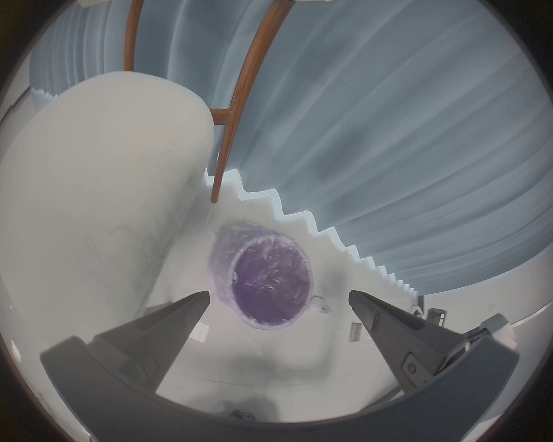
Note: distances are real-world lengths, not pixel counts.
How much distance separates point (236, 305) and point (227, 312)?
259mm

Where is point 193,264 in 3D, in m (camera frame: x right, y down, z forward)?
(-0.287, 0.148, 0.463)

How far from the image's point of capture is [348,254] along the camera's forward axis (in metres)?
0.912

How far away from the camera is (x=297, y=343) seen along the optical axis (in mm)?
530

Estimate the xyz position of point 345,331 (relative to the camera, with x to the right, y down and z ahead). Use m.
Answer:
(0.382, 0.613, 0.673)

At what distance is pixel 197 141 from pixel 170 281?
0.467m

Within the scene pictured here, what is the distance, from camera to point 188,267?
17.73 inches

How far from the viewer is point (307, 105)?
11.28 inches

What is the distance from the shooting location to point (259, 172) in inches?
20.43

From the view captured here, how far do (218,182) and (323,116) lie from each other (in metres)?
0.333

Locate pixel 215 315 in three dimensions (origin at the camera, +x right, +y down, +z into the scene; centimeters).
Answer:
(-20.9, 32.1, 43.5)

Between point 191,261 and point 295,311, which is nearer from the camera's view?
point 295,311

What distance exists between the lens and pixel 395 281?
1078 mm

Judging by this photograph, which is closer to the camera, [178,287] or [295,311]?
[295,311]

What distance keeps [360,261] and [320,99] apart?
101.2 centimetres

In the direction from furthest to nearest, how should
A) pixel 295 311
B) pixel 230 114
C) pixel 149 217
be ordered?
pixel 295 311
pixel 230 114
pixel 149 217

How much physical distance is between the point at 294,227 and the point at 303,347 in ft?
1.887

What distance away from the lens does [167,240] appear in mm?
110

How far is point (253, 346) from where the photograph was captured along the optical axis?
0.450 m

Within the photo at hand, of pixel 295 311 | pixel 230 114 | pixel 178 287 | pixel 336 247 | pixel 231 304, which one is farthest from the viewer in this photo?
pixel 336 247

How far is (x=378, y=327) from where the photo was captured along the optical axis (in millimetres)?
57

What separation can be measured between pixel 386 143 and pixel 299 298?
0.451 m

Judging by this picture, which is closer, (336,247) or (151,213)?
(151,213)
